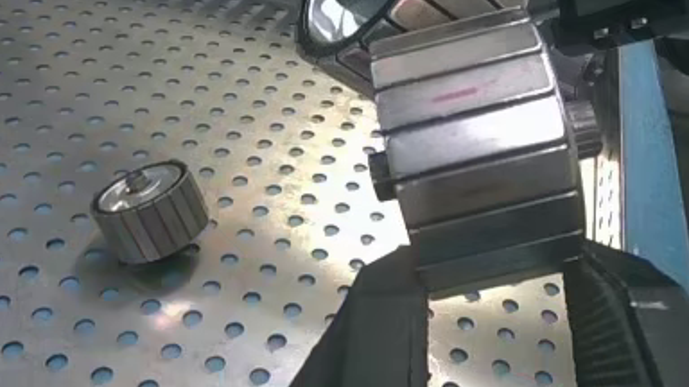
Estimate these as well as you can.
**How wide is the ribbed metal roller seen at (478, 149) where the fingers would close on it (mm)?**
27

**distance from camera to the ribbed metal roller seen at (478, 149) (mm)?**
92

